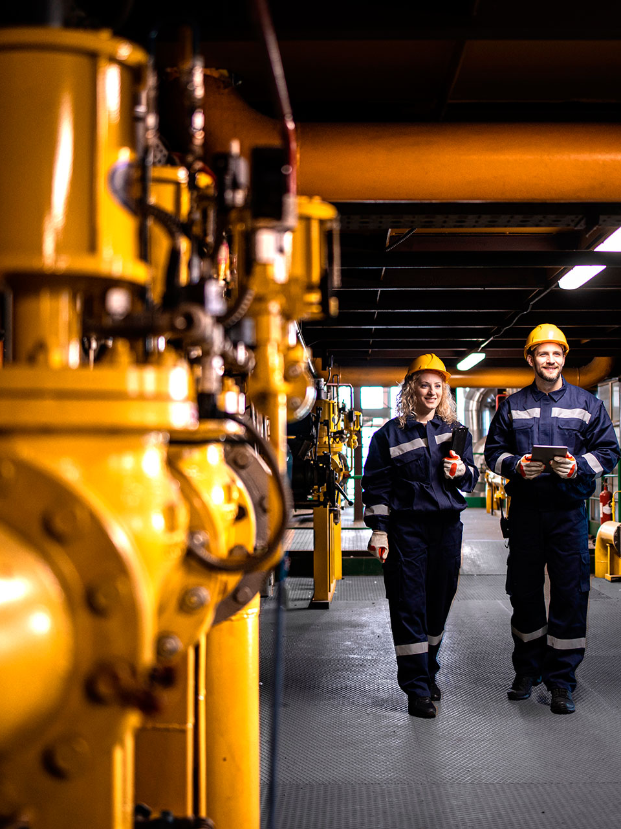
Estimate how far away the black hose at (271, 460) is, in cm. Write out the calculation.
Edges: (250, 421), (216, 570)
Physical span: about 23.3 cm
Apparent span = sqrt((250 - 216)^2 + (570 - 421)^2) = 153 px
Focal length: about 760 px
Distance from the camera = focal length * physical span / apparent span = 760 * 23.3 / 153 = 115.7 cm
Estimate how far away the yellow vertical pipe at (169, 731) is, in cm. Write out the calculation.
Edges: (188, 648), (188, 816)
Physical span: about 32.2 cm
Apparent span = 816 - 648 = 168 px
Distance from the camera = focal length * physical span / apparent span = 760 * 32.2 / 168 = 145.7 cm
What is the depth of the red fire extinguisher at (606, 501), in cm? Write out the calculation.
Edges: (605, 484), (607, 522)
Physical span: about 36.6 cm
Apparent span = sqrt((607 - 605)^2 + (522 - 484)^2) = 38 px
Distance from the camera = focal length * physical span / apparent span = 760 * 36.6 / 38 = 732.0 cm
